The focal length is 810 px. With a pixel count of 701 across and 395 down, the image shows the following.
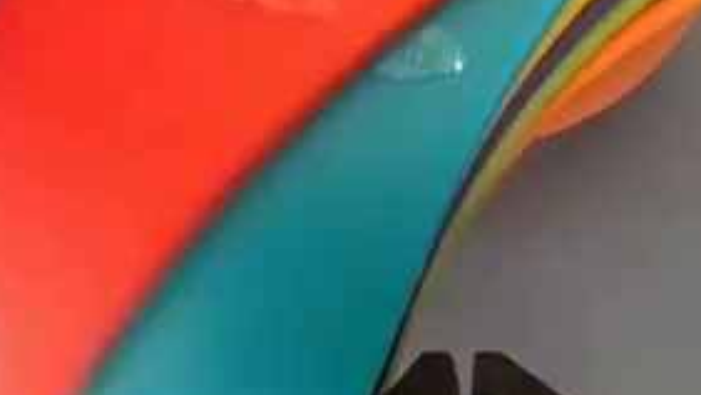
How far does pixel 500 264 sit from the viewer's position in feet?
0.46

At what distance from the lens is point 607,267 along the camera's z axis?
13.8cm

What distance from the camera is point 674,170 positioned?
0.458ft

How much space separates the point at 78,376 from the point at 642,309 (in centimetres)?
9.2

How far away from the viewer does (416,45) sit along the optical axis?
0.269 feet

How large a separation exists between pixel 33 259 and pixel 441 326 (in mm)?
73

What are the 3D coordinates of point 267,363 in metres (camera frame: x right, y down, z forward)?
(-0.009, 0.018, 0.088)

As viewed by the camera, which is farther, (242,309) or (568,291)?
(568,291)

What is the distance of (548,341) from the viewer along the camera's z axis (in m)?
0.14

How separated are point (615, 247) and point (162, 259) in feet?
0.28

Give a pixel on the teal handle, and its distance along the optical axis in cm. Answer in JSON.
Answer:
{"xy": [259, 363], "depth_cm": 8.8}

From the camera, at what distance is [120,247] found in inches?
3.40

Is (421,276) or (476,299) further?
(476,299)

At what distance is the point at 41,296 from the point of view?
0.09 m

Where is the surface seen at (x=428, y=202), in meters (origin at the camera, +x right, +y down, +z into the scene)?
(0.008, 0.001, 0.084)

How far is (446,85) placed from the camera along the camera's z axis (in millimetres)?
82

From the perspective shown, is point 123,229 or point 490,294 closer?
point 123,229
